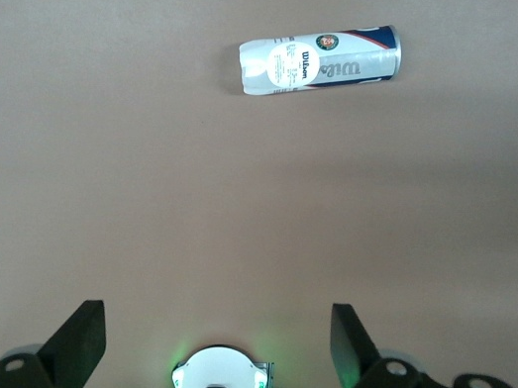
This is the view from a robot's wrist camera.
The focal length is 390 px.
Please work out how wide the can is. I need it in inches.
2.7 inches.
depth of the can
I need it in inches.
20.1 inches.
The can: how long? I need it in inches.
8.4 inches.
